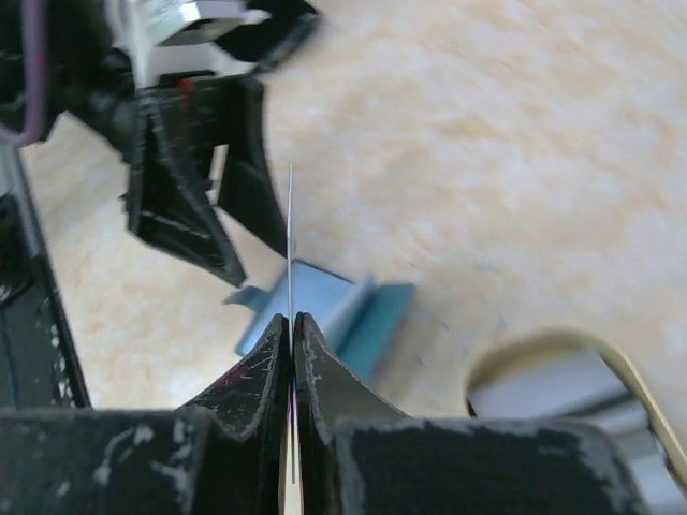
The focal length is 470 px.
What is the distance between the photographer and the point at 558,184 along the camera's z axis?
40.4 centimetres

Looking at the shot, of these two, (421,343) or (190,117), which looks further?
(421,343)

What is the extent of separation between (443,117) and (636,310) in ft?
0.81

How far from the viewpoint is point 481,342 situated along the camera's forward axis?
358 mm

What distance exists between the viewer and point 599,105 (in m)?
0.43

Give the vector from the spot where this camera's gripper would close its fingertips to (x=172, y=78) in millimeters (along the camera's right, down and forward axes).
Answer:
(-88, -130, 125)

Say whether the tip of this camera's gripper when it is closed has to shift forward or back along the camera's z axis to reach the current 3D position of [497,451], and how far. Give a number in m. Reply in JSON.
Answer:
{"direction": "back", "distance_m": 0.115}

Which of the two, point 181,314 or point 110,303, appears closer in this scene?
point 181,314

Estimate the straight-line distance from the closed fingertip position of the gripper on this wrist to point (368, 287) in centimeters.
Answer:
21.3

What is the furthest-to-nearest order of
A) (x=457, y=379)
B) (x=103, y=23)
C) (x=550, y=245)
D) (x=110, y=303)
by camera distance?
(x=110, y=303), (x=550, y=245), (x=457, y=379), (x=103, y=23)

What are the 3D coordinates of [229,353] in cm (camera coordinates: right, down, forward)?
(-10.4, 8.7, 41.4)

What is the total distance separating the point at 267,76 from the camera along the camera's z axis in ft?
1.95

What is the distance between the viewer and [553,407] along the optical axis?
29.2cm

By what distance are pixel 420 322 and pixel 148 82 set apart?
10.28 inches

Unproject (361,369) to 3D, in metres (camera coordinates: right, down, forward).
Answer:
(0.012, 0.078, 0.323)

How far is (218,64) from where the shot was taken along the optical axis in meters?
0.57

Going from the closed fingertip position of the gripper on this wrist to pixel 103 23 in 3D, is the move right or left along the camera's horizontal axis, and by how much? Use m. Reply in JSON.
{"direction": "left", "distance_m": 0.134}

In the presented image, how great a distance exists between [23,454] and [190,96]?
0.28 meters

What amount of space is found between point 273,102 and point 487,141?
264 mm

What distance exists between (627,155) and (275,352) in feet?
1.31

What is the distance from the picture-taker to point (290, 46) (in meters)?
0.61

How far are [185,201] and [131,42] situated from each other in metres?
0.10

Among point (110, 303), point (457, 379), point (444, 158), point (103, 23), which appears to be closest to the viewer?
point (103, 23)

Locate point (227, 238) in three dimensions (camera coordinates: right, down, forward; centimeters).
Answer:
(-7.3, -1.2, 28.5)

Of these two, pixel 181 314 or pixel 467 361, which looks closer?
pixel 467 361

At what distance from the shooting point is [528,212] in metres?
0.40

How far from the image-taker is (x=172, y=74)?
10.72 inches
